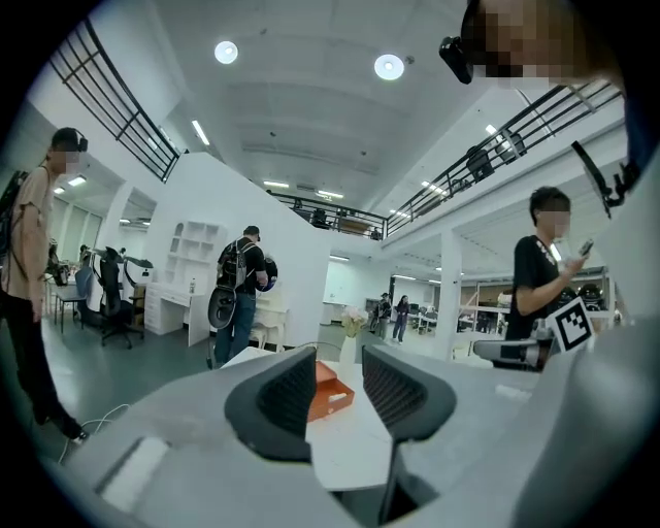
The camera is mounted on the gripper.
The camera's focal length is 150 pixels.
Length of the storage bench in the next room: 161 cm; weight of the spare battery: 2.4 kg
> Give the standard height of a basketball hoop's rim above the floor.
About 3.05 metres (10 feet)
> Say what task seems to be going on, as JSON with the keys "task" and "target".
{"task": "reaching toward a table with a gripper, possibly to handle an item on it", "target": "unclear, perhaps the orange-red box or the vase of flowers"}
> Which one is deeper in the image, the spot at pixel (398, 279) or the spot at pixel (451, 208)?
the spot at pixel (398, 279)
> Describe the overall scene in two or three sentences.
This is a fisheye view of a large, bright indoor workspace with white walls, ceiling lights and an upper level behind dark railings. Several people are standing around, some wearing backpacks or headgear, among desks, chairs and shelves. In the foreground, two dark gripper fingers point toward a white surface with an orange-red box and a white vase of flowers.
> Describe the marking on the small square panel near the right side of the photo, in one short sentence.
It has a black-and-white blocky pattern like a fiducial marker.
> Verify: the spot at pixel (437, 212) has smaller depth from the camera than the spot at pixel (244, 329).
no
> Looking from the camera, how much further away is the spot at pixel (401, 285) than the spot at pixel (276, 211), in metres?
3.00 m
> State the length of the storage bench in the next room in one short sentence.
The storage bench in the next room is 161 cm long.
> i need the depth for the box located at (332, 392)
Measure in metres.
0.54 m
